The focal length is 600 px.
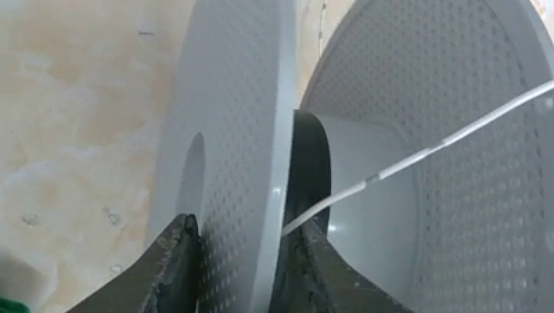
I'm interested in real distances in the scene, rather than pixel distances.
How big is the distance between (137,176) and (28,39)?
0.08 meters

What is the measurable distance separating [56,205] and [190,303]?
0.18 m

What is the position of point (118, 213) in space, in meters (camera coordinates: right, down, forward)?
(-0.078, 0.028, 0.289)

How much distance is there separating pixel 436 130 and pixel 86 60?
0.18m

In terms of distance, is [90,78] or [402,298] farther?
[90,78]

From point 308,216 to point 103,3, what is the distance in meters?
0.19

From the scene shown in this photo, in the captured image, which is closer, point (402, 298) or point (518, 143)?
point (518, 143)

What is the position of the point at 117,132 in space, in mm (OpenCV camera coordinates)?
(-78, -12, 289)

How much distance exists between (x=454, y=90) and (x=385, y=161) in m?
0.03

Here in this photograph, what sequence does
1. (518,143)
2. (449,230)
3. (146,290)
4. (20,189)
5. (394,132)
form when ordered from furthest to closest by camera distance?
(20,189), (394,132), (449,230), (518,143), (146,290)

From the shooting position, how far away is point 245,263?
0.369ft

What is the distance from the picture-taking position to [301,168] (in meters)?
0.16

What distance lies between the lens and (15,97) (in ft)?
0.90

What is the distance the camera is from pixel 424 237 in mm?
169

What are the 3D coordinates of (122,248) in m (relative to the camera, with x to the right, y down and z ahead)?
(-0.076, 0.045, 0.289)

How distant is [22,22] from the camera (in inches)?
10.89

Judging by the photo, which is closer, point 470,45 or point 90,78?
point 470,45

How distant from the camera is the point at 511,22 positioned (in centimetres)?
14.6

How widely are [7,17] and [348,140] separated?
189 mm

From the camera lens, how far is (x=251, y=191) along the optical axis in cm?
11.7

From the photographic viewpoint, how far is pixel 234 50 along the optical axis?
146mm

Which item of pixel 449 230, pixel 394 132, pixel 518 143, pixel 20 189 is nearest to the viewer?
pixel 518 143

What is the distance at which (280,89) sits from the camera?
0.11 metres
